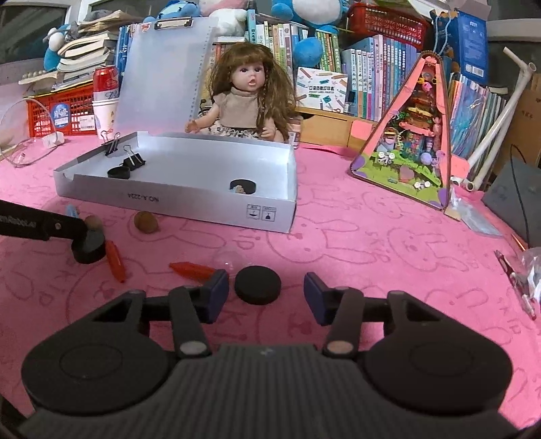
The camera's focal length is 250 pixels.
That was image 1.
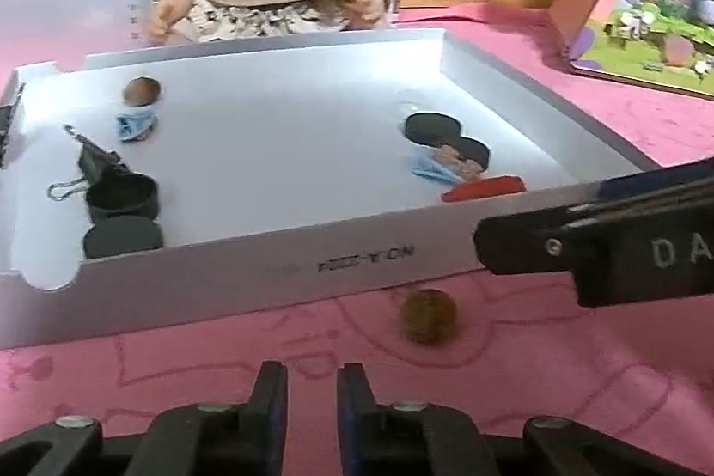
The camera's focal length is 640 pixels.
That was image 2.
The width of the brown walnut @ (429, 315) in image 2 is 2.2 cm.
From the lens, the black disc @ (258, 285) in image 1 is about 17.1 cm away.
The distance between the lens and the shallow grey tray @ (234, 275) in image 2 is 21.8 cm.
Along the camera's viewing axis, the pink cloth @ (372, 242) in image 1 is 24.7 cm out.
